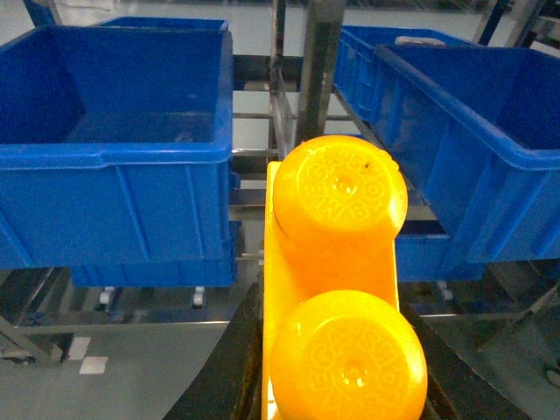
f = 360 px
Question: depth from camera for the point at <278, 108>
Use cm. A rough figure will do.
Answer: 90 cm

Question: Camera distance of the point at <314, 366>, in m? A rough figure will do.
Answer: 0.06 m

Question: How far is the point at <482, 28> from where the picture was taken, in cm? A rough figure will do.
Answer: 109 cm

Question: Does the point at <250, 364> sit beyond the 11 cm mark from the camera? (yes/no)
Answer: No

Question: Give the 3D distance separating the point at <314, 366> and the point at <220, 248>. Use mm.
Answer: 389 mm

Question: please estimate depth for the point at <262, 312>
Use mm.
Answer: 74 mm

